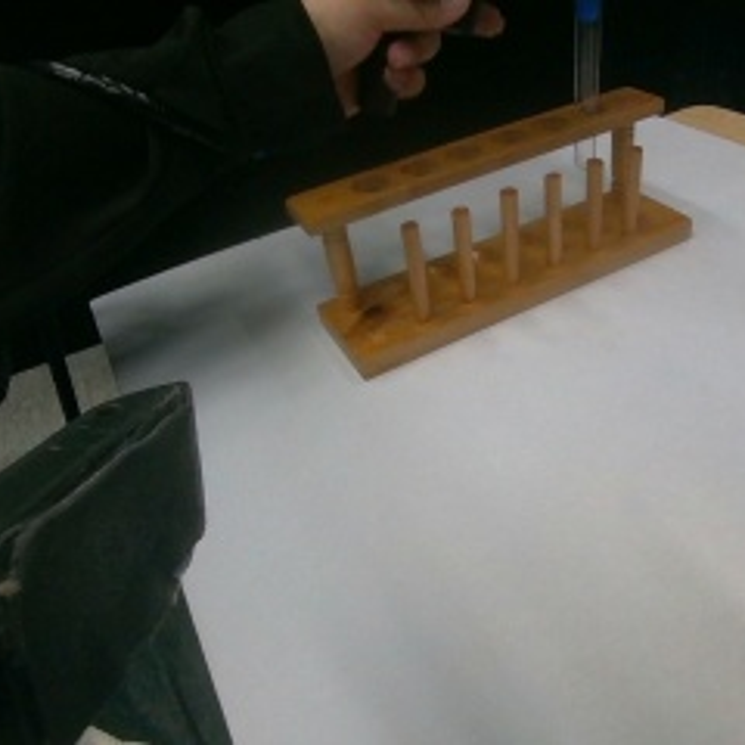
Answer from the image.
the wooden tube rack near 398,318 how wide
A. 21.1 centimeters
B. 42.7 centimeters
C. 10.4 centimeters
C. 10.4 centimeters

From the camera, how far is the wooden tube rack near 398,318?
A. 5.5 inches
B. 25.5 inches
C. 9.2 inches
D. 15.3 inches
D. 15.3 inches

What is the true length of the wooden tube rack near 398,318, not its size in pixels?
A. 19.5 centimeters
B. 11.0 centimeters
A. 19.5 centimeters

